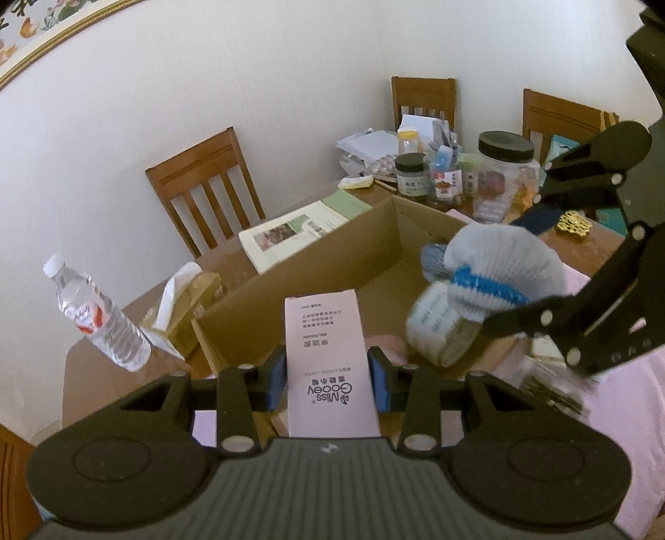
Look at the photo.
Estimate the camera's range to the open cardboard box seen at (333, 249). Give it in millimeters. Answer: Its depth is about 361 mm.
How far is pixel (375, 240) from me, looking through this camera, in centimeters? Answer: 39.3 cm.
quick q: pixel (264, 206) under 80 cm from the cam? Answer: no
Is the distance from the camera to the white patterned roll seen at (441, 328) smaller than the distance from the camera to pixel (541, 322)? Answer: no
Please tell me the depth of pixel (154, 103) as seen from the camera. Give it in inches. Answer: I'd say 33.9 in.
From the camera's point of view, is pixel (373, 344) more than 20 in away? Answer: no
